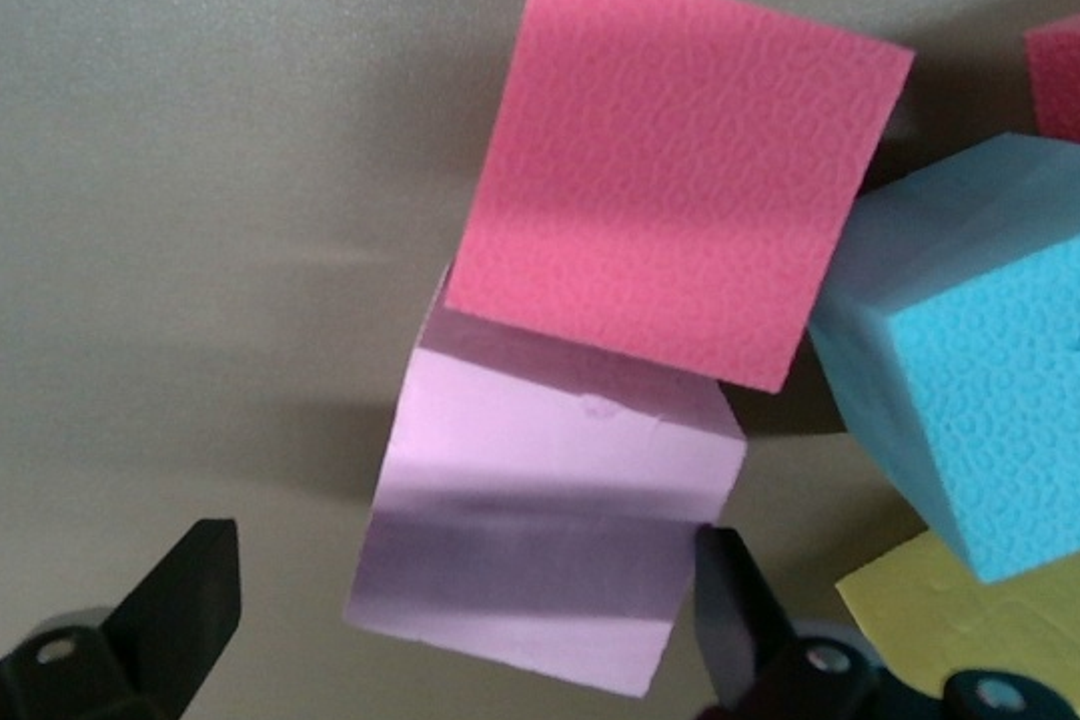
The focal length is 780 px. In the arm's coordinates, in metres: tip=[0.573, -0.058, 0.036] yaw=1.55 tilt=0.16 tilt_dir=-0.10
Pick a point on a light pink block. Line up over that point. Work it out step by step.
Light pink block: at (554, 470)
Going straight down, the gripper lands at: (468, 567)
Gap right in the image ≈ 0.017 m
Gap up in the image ≈ 0.031 m
Image right, in the arm's axes = (cos(yaw), sin(yaw)) = (cos(1.55), sin(1.55)) = (0.021, 1.000)
Image up, in the arm's axes = (-sin(yaw), cos(yaw)) = (-1.000, 0.021)
Move = gap right · image right + gap up · image up = 0.017 · (0.021, 1.000) + 0.031 · (-1.000, 0.021) = (-0.031, 0.018) m
Target = tip + move = (0.573, -0.058) + (-0.031, 0.018) = (0.542, -0.040) m
Distance to move = √((-0.031)² + 0.018²) = 0.036 m
Already lined up (within 0.02 m)? 0.036 ≥ 0.02, so no
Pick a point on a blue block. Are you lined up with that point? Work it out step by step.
Blue block: at (980, 329)
Going straight down, the gripper lands at: (468, 567)
Gap right in the image ≈ 0.089 m
Gap up in the image ≈ 0.058 m
Image right, in the arm's axes = (cos(yaw), sin(yaw)) = (cos(1.55), sin(1.55)) = (0.021, 1.000)
Image up, in the arm's axes = (-sin(yaw), cos(yaw)) = (-1.000, 0.021)
Move = gap right · image right + gap up · image up = 0.089 · (0.021, 1.000) + 0.058 · (-1.000, 0.021) = (-0.056, 0.090) m
Target = tip + move = (0.573, -0.058) + (-0.056, 0.090) = (0.517, 0.032) m
Distance to move = √((-0.056)² + 0.090²) = 0.106 m
Lined up (within 0.02 m)? 0.106 ≥ 0.02, so no
